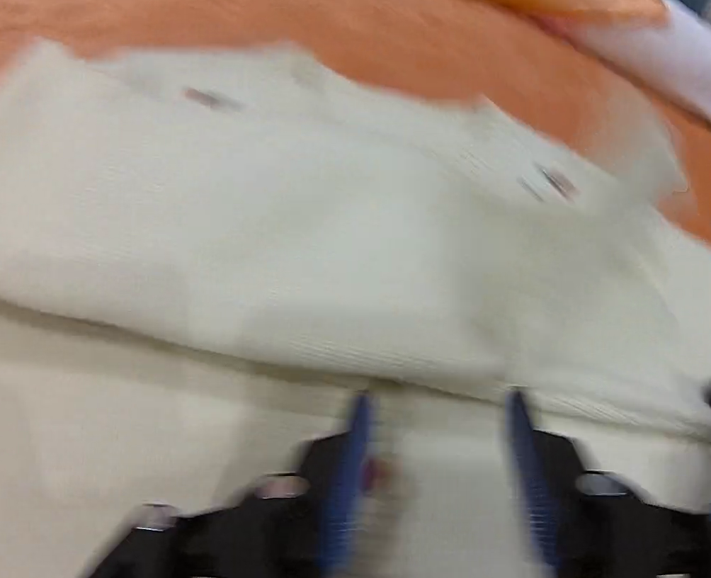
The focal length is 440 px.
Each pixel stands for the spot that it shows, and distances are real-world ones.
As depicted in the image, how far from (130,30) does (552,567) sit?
0.417 metres

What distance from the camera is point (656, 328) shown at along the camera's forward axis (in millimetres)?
207

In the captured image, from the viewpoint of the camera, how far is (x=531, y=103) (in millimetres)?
356

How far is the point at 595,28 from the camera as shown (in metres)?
0.534

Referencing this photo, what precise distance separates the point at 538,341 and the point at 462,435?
64 mm

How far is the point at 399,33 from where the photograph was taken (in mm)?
378

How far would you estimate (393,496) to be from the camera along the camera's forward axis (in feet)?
0.440

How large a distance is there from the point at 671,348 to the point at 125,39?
446 mm

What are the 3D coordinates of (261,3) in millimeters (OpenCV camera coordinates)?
(-105, -274, 358)

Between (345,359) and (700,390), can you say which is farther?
(700,390)

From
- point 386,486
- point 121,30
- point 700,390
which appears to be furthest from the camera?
point 121,30

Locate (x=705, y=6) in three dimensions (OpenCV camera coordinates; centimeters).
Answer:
(132.4, -118.2, 105.7)

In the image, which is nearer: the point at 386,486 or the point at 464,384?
the point at 386,486

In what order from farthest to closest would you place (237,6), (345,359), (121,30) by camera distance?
(237,6), (121,30), (345,359)

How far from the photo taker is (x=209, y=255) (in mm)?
177

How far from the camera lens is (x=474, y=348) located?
0.174 m

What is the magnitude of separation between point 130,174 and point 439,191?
0.530 feet

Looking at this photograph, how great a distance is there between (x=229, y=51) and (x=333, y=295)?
0.203m

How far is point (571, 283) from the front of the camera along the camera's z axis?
0.213 metres

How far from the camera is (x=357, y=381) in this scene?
0.159 metres

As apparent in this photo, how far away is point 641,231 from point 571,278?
9.2 cm

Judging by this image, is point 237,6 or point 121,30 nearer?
point 121,30

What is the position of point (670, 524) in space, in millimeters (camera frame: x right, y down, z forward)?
(58, 46, 58)
